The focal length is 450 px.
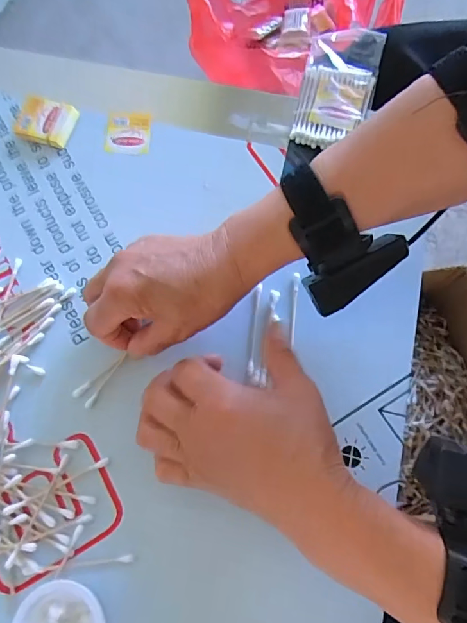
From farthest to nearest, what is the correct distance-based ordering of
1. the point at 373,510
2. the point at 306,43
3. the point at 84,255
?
the point at 306,43, the point at 84,255, the point at 373,510

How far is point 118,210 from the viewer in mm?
374

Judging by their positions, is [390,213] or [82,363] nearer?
[390,213]

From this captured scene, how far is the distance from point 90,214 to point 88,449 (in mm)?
188

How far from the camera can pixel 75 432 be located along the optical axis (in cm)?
32.4

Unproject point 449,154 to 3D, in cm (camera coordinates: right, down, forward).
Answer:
(11.4, -8.3, 23.3)

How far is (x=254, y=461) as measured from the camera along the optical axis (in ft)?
0.838

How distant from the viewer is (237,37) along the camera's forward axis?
851 mm

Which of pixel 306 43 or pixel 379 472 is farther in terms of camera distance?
pixel 306 43

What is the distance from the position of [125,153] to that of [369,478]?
0.326 metres

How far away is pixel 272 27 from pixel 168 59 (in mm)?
501

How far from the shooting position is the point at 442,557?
232 millimetres

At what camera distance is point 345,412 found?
32.7 centimetres

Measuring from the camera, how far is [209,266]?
0.275 m

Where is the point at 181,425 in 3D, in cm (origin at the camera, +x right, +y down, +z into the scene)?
(-3.2, 6.9, 27.7)

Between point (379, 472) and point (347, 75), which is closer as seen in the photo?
point (379, 472)

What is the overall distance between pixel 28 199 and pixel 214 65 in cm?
50.1

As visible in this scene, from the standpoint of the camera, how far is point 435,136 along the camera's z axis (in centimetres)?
22.9

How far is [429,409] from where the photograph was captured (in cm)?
67.6

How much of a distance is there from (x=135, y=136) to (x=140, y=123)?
0.014m

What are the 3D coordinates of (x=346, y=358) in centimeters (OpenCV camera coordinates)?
(8.3, 3.5, 33.7)

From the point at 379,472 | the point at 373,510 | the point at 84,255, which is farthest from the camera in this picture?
the point at 84,255

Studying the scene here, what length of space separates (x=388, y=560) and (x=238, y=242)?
18.8 centimetres
